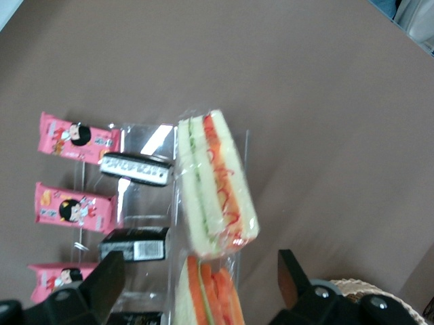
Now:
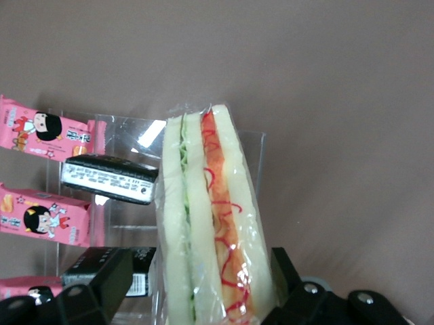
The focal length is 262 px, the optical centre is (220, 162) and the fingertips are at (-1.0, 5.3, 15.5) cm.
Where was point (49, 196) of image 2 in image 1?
[78, 192]
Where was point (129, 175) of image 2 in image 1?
[151, 163]
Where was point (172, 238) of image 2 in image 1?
[189, 191]
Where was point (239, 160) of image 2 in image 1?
[231, 144]
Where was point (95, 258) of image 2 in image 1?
[122, 233]
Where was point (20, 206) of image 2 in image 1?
[56, 199]
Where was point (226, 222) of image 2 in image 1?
[224, 180]
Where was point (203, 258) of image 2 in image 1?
[210, 201]
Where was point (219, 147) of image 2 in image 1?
[216, 137]
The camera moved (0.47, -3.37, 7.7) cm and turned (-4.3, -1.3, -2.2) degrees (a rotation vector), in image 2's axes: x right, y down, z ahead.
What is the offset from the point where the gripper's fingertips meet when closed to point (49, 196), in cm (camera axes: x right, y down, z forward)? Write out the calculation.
In image 1: (78, 192)
Lens distortion: small
With the camera's turn undone = (78, 192) rotated by (4.3, 1.3, 2.2) degrees = (86, 167)
Parallax in x = 86 - 49 = 37 px
Pixels from centre = 86 - 220 = -134 px
Depth = (focal length * move right - pixels from centre * move ahead) / parallax = (262 * 0.47 - (-134) * 7.7) / 37 = (123.14 - (-1031.8)) / 37 = 1154.94 / 37 = 31.2 cm
Right of the camera: about -20.6 cm
Down from the camera: about 4.1 cm
From the fingertips = (right, down, depth) - fingertips = (-20.6, 4.1, 31.2) - (-1.0, 5.3, 15.5) = (-19.6, -1.2, 15.7) cm
Between the fingers? no
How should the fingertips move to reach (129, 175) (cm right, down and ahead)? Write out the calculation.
In image 1: (151, 163)
Lens distortion: small
With the camera's turn undone = (151, 163) rotated by (4.3, 1.3, 2.2) degrees = (158, 141)
Parallax in y = 141 - 175 = -34 px
Pixels from centre = 141 - 162 = -21 px
Depth = (focal length * move down - pixels from centre * move ahead) / parallax = (262 * (-3.37) - (-21) * 7.7) / (-34) = (-882.94 - (-161.7)) / (-34) = -721.24 / (-34) = 21.2 cm
Right of the camera = (x - centre x) * depth / focal length = (129 - 220) * 21.2 / 262 = -7.4 cm
Down from the camera = (y - centre y) * depth / focal length = (175 - 162) * 21.2 / 262 = 1.1 cm
From the fingertips = (right, down, depth) - fingertips = (-7.4, 1.1, 21.2) - (-1.0, 5.3, 15.5) = (-6.4, -4.2, 5.7) cm
Between the fingers? no
